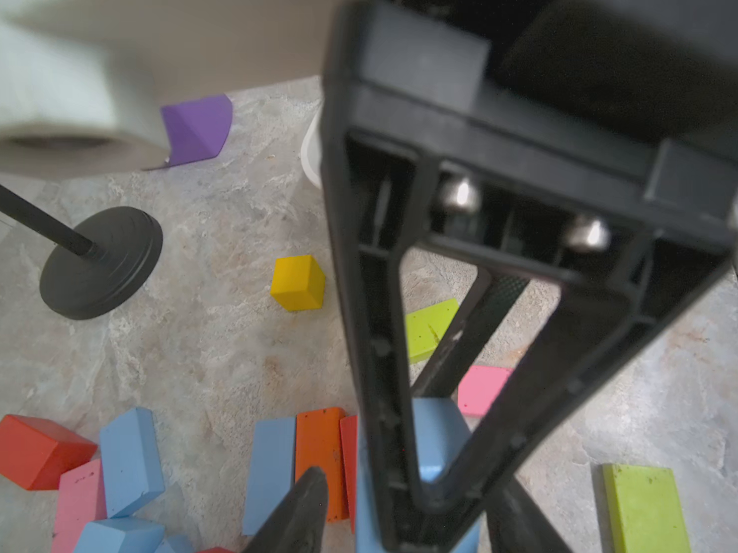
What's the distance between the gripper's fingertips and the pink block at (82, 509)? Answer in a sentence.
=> The distance from the fingertips to the pink block at (82, 509) is 10.0 in.
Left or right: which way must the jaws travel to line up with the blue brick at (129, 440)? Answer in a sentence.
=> The lateral correction needed for the blue brick at (129, 440) is to the left.
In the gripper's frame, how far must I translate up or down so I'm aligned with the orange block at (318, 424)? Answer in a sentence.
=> In gripper coordinates, the vertical correction needed to align with the orange block at (318, 424) is 3.1 in down.
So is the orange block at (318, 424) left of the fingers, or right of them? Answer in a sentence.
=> For alignment with the orange block at (318, 424), the direction of travel is left.
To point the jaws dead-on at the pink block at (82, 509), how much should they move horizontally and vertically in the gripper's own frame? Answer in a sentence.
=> In the gripper frame, pointing the fingers straight at the pink block at (82, 509) calls for a shift of 8.2 in left and 5.0 in down.
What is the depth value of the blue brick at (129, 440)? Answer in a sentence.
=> The estimated depth of the blue brick at (129, 440) from the camera is 9.0 in.
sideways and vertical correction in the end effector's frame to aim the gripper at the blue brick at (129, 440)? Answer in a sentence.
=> Aligning the claw with the blue brick at (129, 440) in the gripper's own frame takes 7.5 in left and 4.0 in down.
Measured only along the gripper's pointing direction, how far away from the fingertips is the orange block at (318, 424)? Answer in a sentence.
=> The approach depth from the fingertips to the orange block at (318, 424) is about 3.5 in.
